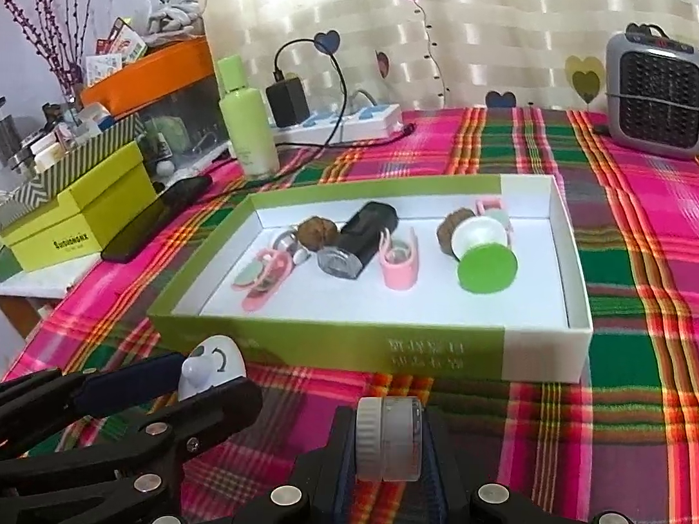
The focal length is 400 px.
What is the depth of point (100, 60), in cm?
43.6
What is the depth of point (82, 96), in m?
0.500
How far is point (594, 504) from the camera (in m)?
0.128
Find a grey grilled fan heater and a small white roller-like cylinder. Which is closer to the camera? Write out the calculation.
Grey grilled fan heater: at (656, 74), depth ≈ 27.0 cm
Small white roller-like cylinder: at (388, 426), depth ≈ 11.1 cm
Compare the depths: 11.1 < 27.0
Answer: small white roller-like cylinder
